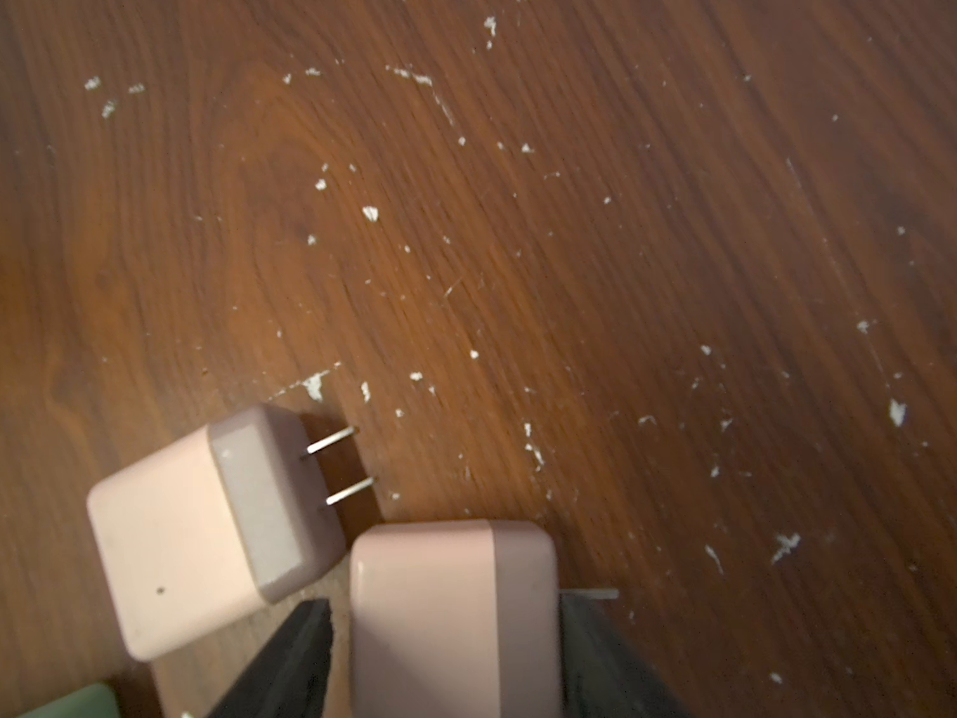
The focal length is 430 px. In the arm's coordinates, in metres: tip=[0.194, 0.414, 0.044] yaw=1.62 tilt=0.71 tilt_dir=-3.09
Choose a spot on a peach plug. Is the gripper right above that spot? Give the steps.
Peach plug: at (456, 658)
Where the gripper would land: (441, 629)
Gap right in the image ~ 0.003 m
Gap up in the image ~ -0.004 m
Image right, in the arm's axes = (cos(yaw), sin(yaw)) = (cos(1.62), sin(1.62)) = (-0.049, 0.999)
Image up, in the arm's axes = (-sin(yaw), cos(yaw)) = (-0.999, -0.049)
Move = gap right * image right + gap up * image up = 0.003 * (-0.049, 0.999) + (-0.004) * (-0.999, -0.049) = (0.004, 0.003) m
New position = tip + move = (0.194, 0.414) + (0.004, 0.003) = (0.198, 0.417) m
Length of the move = sqrt(0.004**2 + 0.003**2) = 0.005 m
Lined up (within 0.02 m)? 0.005 < 0.02, so yes
